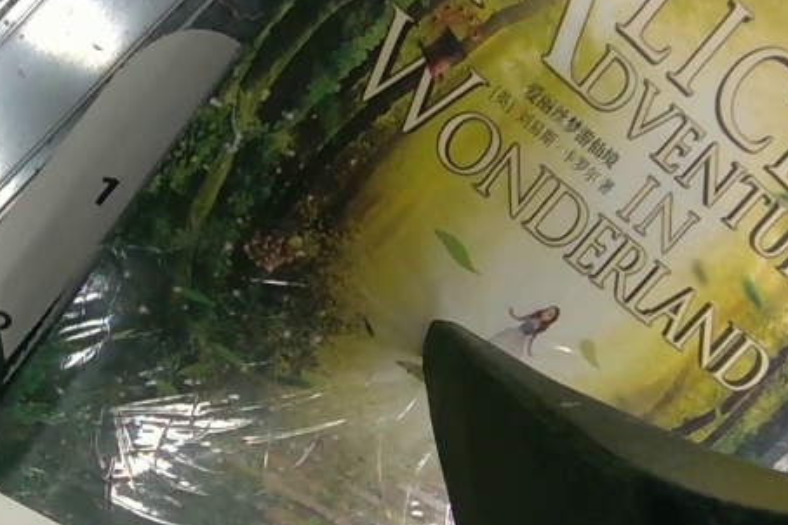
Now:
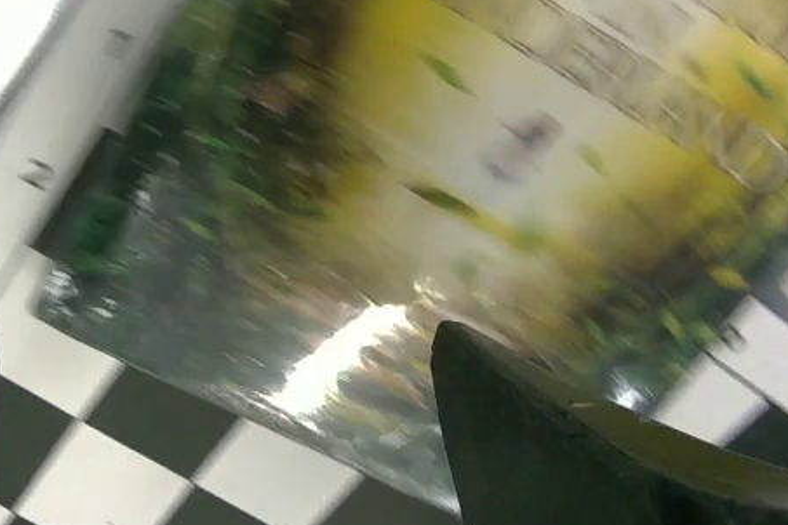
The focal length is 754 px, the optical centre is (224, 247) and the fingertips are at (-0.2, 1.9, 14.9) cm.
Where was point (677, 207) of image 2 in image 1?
[660, 403]
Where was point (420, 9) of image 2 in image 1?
[439, 181]
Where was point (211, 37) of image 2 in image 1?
[207, 182]
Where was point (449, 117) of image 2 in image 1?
[450, 293]
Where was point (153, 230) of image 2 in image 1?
[117, 387]
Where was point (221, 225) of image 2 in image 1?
[192, 386]
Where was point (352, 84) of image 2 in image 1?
[354, 249]
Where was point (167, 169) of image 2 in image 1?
[138, 320]
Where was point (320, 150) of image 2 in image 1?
[310, 314]
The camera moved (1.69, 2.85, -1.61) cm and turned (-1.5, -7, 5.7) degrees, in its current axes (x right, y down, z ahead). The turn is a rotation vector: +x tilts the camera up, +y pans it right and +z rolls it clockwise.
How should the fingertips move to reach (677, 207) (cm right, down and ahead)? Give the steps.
Same point in image 1: (660, 403)
Lens distortion: small
Corrected for the turn = (660, 403) rotated by (1.5, 7, -5.7) degrees = (804, 343)
Shift in y = 343 - 207 = 136 px
Pixels from centre = 343 - 247 = 96 px
Depth = (focal length * move down - pixels from centre * move ahead) / shift = (754 * 2.85 - 96 * (-1.61)) / 136 = (2148.9 - (-154.56)) / 136 = 2303.46 / 136 = 16.9 cm
Right of the camera = (x - centre x) * depth / focal length = (677 - 224) * 16.9 / 754 = 10.2 cm
Down from the camera = (y - centre y) * depth / focal length = (207 - 247) * 16.9 / 754 = -0.9 cm
Offset = (right, down, depth) - fingertips = (10.2, -0.9, 16.9) - (-0.2, 1.9, 14.9) = (10.4, -2.8, 2.0) cm
Between the fingers? no
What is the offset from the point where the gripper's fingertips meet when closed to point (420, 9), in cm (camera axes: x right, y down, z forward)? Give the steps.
Same point in image 1: (439, 181)
Lens distortion: small
Corrected for the turn = (439, 181) rotated by (1.5, 7, -5.7) degrees = (534, 131)
Shift in y = 131 - 9 = 122 px
Pixels from centre = 131 - 247 = -116 px
Depth = (focal length * move down - pixels from centre * move ahead) / shift = (754 * 2.85 - (-116) * (-1.61)) / 122 = (2148.9 - 186.76) / 122 = 1962.14 / 122 = 16.1 cm
Right of the camera = (x - centre x) * depth / focal length = (420 - 224) * 16.1 / 754 = 4.2 cm
Down from the camera = (y - centre y) * depth / focal length = (9 - 247) * 16.1 / 754 = -5.1 cm
Offset = (right, down, depth) - fingertips = (4.2, -5.1, 16.1) - (-0.2, 1.9, 14.9) = (4.4, -7.0, 1.2) cm
Between the fingers? no
